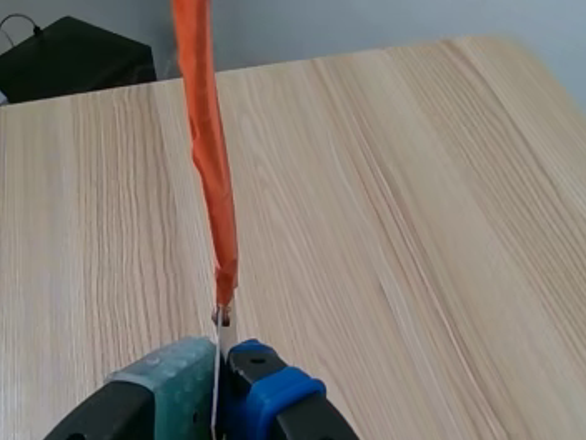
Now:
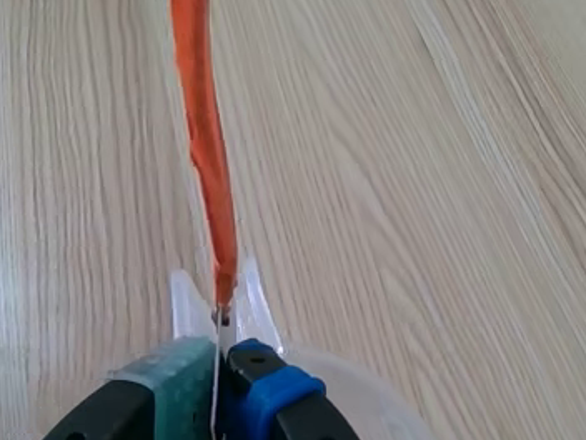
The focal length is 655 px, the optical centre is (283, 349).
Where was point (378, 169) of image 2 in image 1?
[352, 375]
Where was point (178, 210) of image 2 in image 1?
hidden
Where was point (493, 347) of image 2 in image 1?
out of view
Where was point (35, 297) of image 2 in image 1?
out of view
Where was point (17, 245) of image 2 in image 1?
hidden
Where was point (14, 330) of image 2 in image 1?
out of view
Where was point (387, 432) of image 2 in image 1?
out of view
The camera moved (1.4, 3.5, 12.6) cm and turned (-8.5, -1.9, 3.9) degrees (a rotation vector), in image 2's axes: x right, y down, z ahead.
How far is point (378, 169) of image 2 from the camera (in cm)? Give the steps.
Same point in image 1: (352, 375)
Lens distortion: small
With the camera's turn undone = (352, 375) rotated by (8.5, 1.9, -3.9) degrees = (373, 272)
Parallax in y = 272 - 169 = 103 px
Pixels from centre = 272 - 349 = -77 px
Depth = (focal length * move down - pixels from centre * move ahead) / parallax = (655 * 3.5 - (-77) * 12.6) / 103 = (2292.5 - (-970.2)) / 103 = 3262.7 / 103 = 31.7 cm
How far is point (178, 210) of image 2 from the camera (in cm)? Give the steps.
Same point in image 1: hidden, so can't triangulate
Depth: about 30.8 cm
